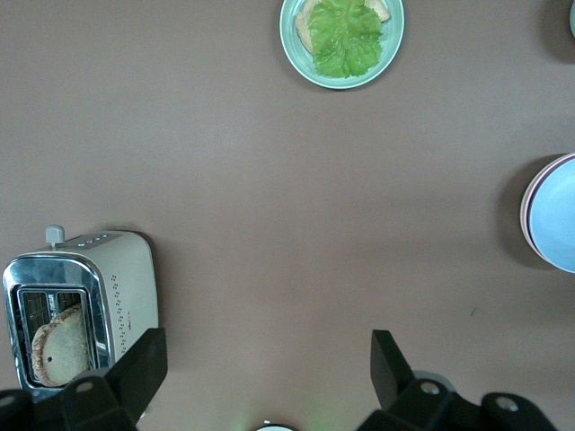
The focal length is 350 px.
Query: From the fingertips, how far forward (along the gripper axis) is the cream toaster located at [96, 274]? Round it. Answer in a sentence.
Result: Measured along the approach axis, the fingertips are short of the cream toaster located at [96, 274] by 33 cm.
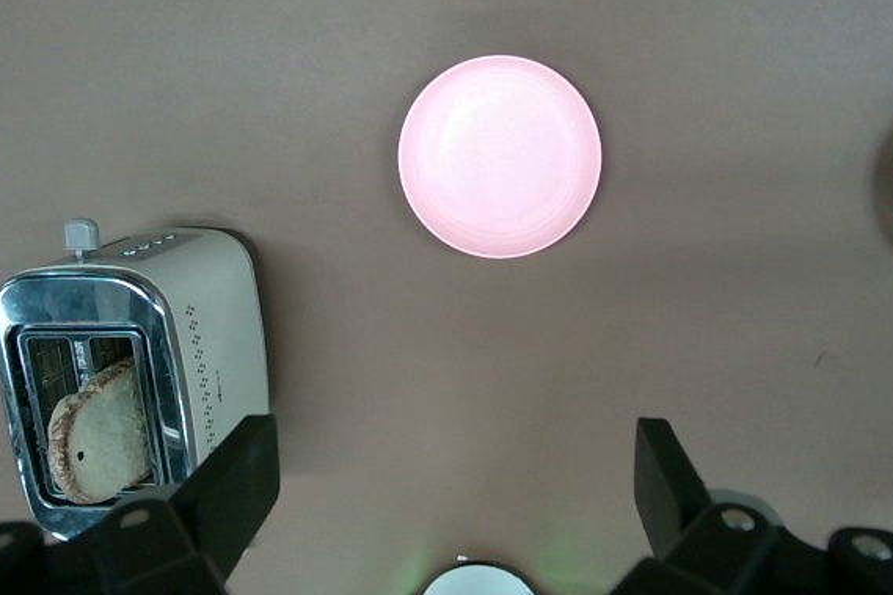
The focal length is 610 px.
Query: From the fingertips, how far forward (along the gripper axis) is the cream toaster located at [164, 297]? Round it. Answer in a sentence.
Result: Measured along the approach axis, the fingertips are short of the cream toaster located at [164, 297] by 32 cm.
